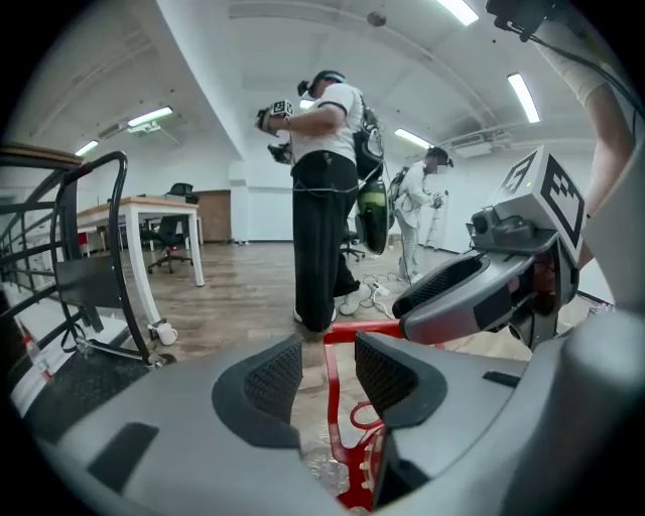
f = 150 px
- What's the depth of the spot at 431,211 in this frame? (Unit: metres)
- 4.48 meters.
- How distant is the spot at 253,261 from the spot at 431,211? (Unit: metres)
- 5.44 meters.
- Depth reading at the spot at 256,165? (Unit: metres)
- 3.28 meters.
- Could you estimate how far the spot at 253,261 is from the camera? (Unit: metres)
- 2.13 meters.
- Which of the spot at 286,235 and the spot at 209,283 is the camera farther from?
- The spot at 286,235.
- What is the depth value of the spot at 199,180? (Unit: metres)
- 2.97 meters.
- How far from the camera would you say the spot at 252,258 is? (Unit: metres)
- 2.29 meters.
- Checking: how far is the spot at 199,180 from the spot at 256,165? (Unit: metres)
- 1.58 meters.
